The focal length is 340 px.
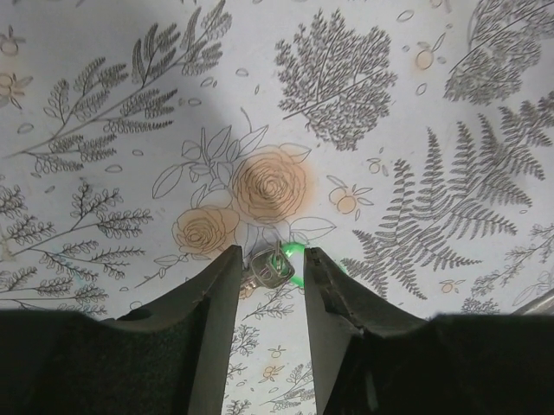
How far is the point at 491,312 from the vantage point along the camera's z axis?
239 millimetres

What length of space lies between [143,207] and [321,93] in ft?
0.33

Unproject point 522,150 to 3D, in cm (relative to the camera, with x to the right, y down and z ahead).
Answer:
(14.3, -3.6, 19.5)

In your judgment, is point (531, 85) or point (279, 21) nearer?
point (279, 21)

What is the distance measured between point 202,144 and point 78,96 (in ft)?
0.18

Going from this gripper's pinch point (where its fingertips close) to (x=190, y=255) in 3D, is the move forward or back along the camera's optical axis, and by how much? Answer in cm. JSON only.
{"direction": "forward", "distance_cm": 2.6}

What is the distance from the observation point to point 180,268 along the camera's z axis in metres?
0.18

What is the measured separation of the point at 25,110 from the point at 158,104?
5.3 cm

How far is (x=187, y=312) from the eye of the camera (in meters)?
0.07

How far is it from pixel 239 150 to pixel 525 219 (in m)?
0.19

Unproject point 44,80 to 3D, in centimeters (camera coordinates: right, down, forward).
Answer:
(-9.5, -5.3, 13.5)

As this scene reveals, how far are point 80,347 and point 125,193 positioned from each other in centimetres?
13.2

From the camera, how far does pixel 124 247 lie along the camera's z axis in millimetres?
166

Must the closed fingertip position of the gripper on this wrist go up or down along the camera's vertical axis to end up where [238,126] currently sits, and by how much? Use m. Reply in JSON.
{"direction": "up", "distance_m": 0.059}

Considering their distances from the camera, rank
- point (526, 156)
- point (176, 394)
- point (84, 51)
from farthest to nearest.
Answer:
point (526, 156), point (84, 51), point (176, 394)

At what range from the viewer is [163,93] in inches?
5.73

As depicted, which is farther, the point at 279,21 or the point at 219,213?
the point at 219,213

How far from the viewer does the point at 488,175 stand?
196 millimetres

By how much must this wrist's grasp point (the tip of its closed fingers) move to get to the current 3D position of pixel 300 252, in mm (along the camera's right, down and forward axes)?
(16, 4, 39)

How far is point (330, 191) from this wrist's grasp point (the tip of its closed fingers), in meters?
0.05

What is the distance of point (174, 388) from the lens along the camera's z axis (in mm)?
63

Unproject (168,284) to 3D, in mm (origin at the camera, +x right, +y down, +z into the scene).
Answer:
(-59, 39, 178)

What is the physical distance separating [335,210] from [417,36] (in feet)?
0.31

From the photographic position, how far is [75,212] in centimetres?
15.5

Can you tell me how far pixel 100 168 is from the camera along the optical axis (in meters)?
0.15

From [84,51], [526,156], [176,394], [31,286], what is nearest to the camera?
[176,394]

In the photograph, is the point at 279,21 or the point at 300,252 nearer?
the point at 279,21
